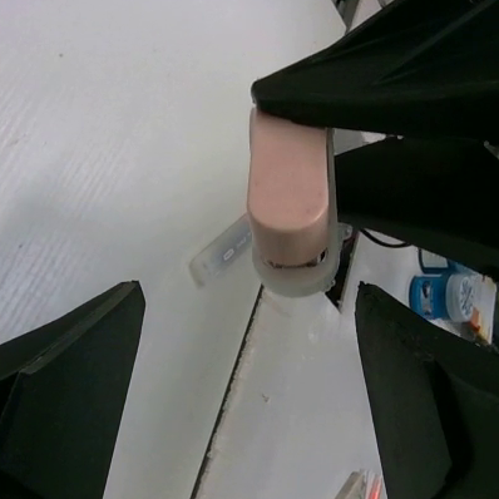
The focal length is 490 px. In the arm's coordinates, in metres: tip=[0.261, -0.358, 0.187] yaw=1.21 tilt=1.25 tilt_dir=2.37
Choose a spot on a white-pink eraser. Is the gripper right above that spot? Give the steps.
White-pink eraser: at (288, 176)
Going straight down, the gripper lands at: (1, 308)
Gap right in the image: about -0.007 m (as if seen from straight overhead; perspective puts the point's pixel right of the landing spot)
Gap up in the image: about 0.030 m
Image right, in the arm's axes = (cos(yaw), sin(yaw)) = (cos(1.21), sin(1.21)) = (0.353, 0.936)
Image up, in the arm's axes = (-sin(yaw), cos(yaw)) = (-0.936, 0.353)
Move = gap right * image right + gap up * image up = -0.007 * (0.353, 0.936) + 0.030 * (-0.936, 0.353) = (-0.031, 0.004) m
Goal = tip + move = (0.261, -0.358) + (-0.031, 0.004) = (0.230, -0.354) m
Distance to move = sqrt((-0.031)^2 + 0.004^2) = 0.031 m
Lined up (within 0.02 m)? 0.031 >= 0.02, so no
